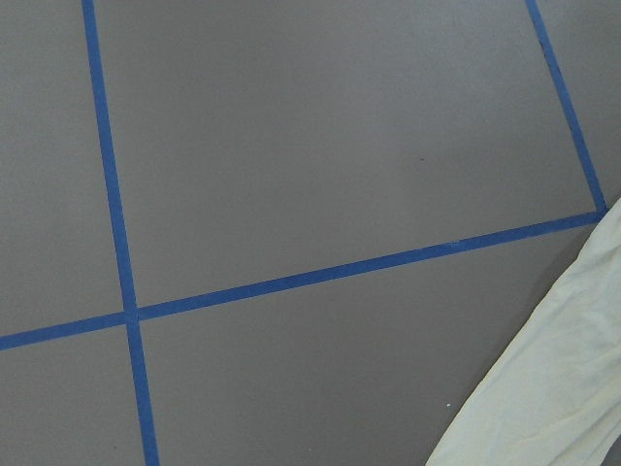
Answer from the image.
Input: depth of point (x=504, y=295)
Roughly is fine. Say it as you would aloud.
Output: Thirty-seven centimetres
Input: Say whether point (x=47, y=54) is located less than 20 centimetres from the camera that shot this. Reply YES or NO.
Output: NO
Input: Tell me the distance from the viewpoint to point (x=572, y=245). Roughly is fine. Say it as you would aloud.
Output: Thirty-eight centimetres
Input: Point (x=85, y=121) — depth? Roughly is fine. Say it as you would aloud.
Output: Thirty-eight centimetres
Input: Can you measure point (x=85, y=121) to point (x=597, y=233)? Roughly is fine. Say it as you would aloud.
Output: Forty-four centimetres
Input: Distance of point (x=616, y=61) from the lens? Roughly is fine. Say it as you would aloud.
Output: Forty-one centimetres
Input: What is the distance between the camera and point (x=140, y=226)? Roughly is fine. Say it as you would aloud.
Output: Thirty-six centimetres
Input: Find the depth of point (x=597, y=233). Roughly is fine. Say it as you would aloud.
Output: Thirty-seven centimetres
